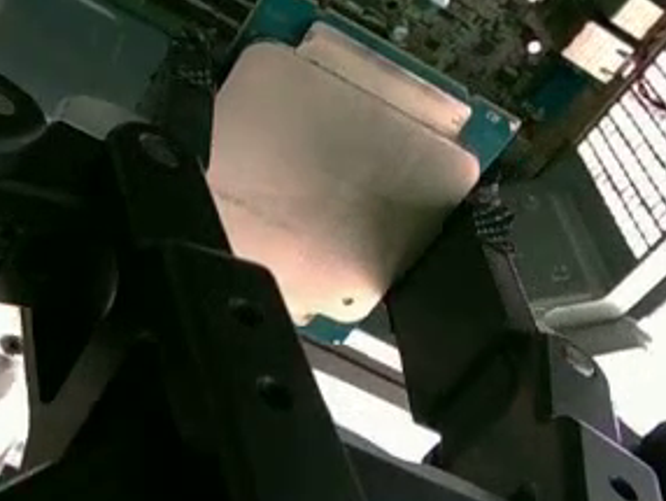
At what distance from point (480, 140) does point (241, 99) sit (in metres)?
0.037

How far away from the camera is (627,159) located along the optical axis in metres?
0.332

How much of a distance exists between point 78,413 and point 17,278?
0.73 inches

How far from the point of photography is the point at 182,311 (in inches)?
3.22

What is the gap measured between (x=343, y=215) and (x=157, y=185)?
5.1 cm

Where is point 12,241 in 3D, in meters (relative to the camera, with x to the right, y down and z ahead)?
(-0.036, -0.001, 0.100)

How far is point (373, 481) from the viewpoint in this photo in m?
0.085

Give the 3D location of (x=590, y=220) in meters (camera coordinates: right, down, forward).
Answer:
(0.089, -0.011, 0.331)

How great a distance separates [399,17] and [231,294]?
11.94 inches

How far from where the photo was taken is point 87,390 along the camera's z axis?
9.4 centimetres

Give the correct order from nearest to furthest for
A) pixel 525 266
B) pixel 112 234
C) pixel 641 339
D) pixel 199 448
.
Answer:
1. pixel 199 448
2. pixel 112 234
3. pixel 641 339
4. pixel 525 266

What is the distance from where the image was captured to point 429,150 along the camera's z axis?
0.142m

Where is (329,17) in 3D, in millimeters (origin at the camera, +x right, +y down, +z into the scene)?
(-1, -34, 134)

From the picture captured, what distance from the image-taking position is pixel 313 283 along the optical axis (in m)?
0.154

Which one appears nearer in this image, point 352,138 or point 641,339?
point 352,138

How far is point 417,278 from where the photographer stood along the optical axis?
15.2 cm

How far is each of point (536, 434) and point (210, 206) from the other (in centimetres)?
4.4

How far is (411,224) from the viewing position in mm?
149

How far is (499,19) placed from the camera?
37.5cm

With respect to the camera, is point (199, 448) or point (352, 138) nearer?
point (199, 448)

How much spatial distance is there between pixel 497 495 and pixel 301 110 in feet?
0.202

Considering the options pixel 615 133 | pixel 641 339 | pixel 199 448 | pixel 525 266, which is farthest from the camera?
pixel 615 133

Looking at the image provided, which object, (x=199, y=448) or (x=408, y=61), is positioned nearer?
(x=199, y=448)
